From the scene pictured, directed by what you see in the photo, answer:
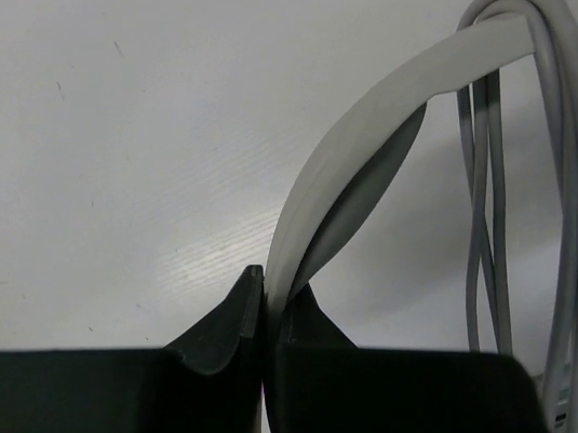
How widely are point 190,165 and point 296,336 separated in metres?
0.289

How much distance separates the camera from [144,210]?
0.362 metres

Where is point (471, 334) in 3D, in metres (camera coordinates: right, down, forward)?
(0.137, 0.088, 0.311)

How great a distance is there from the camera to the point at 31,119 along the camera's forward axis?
1.248ft

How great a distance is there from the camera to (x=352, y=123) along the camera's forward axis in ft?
0.346

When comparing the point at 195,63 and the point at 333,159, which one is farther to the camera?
the point at 195,63

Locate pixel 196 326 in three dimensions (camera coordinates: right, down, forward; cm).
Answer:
(-2.1, 2.4, 9.3)

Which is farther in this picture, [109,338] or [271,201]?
[109,338]

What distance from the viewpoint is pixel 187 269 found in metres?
0.355

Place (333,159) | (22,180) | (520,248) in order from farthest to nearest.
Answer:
(22,180), (520,248), (333,159)

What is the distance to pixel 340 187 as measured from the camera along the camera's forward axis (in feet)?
0.330

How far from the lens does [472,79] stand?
9.9 centimetres

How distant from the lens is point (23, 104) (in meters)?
0.382

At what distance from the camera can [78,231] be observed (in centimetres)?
37.2

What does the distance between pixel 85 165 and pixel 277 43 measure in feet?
0.635

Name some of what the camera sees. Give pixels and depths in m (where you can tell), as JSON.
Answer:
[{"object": "thin grey cable", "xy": [567, 184]}, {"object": "wide headband", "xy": [381, 109], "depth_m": 0.102}]

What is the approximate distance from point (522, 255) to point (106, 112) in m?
0.355

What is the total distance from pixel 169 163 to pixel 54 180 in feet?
0.358
